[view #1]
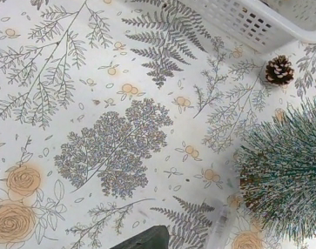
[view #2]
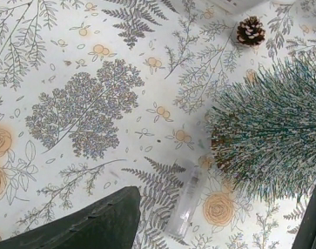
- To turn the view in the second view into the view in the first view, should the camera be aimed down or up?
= up
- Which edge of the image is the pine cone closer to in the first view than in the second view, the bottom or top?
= bottom
